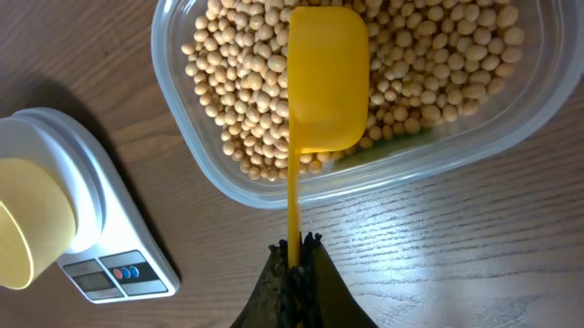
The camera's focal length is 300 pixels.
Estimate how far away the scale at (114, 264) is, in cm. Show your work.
Physical size: about 21.6 cm
Edges: (25, 109), (134, 299)
Size in the image = sqrt((134 - 25)^2 + (299 - 109)^2) = 219 px
Distance = focal length * physical size / size in the image = 300 * 21.6 / 219 = 29.6 cm
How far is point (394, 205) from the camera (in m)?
0.20
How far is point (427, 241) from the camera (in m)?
0.20
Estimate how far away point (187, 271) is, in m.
0.30
